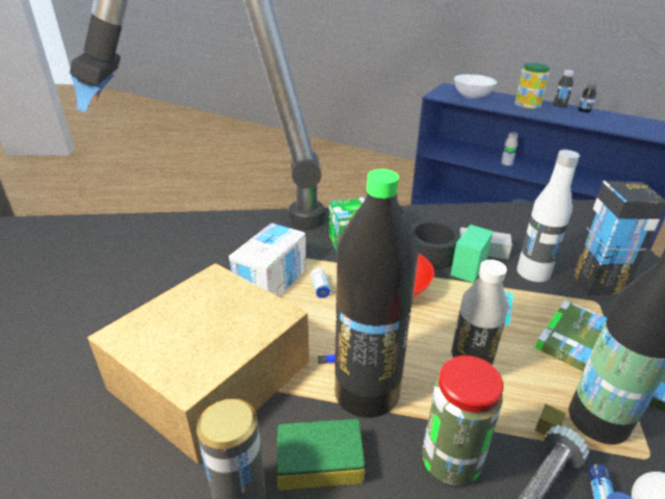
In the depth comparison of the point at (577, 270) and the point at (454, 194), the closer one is the point at (577, 270).
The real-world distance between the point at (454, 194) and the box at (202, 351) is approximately 163.9 cm.
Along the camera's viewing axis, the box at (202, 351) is 57.0 cm out.
